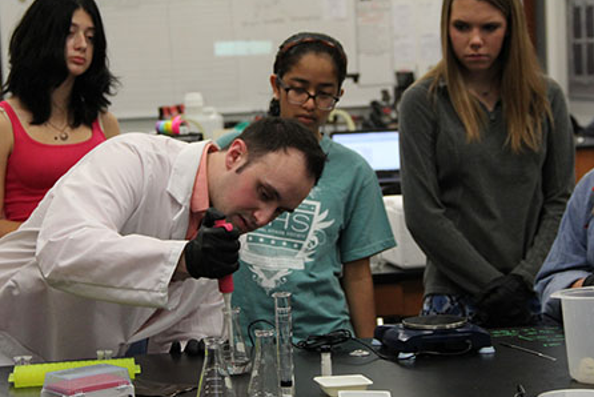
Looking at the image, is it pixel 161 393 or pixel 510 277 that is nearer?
pixel 161 393

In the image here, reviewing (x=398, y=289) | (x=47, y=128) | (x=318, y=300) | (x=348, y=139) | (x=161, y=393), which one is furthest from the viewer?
(x=348, y=139)

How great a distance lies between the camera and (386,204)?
304 cm

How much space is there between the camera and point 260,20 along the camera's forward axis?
7.50 meters

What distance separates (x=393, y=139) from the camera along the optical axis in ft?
14.4

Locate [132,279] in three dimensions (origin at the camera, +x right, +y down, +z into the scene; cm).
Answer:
(-28, 14, 157)

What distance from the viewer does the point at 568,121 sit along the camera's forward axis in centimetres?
234

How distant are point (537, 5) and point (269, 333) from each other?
7335 mm

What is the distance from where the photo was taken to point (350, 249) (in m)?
2.12

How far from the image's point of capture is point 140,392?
1.47 metres

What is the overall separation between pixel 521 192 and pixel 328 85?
54cm

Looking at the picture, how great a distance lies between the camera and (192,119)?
4666mm

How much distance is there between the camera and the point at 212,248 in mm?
1486

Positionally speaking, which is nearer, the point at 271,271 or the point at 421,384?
the point at 421,384

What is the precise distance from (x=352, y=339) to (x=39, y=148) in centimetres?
104

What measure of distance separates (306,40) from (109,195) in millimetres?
726

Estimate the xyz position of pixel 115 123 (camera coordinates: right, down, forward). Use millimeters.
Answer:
(-522, -216, 2642)

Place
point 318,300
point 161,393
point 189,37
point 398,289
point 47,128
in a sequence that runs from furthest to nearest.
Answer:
point 189,37
point 398,289
point 47,128
point 318,300
point 161,393

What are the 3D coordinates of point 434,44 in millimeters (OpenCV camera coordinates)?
(1156, -1291, 7780)

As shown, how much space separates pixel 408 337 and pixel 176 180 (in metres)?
0.53

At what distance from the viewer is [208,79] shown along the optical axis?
24.5 ft

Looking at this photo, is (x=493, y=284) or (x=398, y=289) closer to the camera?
(x=493, y=284)

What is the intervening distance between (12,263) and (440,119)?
106cm
